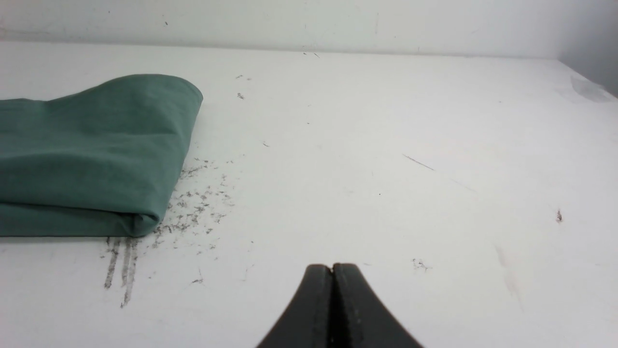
- For this photo, is the surface at x=260, y=42 or the surface at x=253, y=141 closer to the camera?
(a) the surface at x=260, y=42 (b) the surface at x=253, y=141
- b
- farther from camera: the surface at x=34, y=33 or the surface at x=565, y=139?
(a) the surface at x=565, y=139 (b) the surface at x=34, y=33
- b
- How far is the surface at x=540, y=42 beyond the surface at x=560, y=209 as seen from the camera?
(a) 350 millimetres (b) 555 millimetres
- a
- the depth at the surface at x=107, y=31?
(a) 721 millimetres (b) 1380 millimetres (c) 377 millimetres (d) 197 millimetres
- a
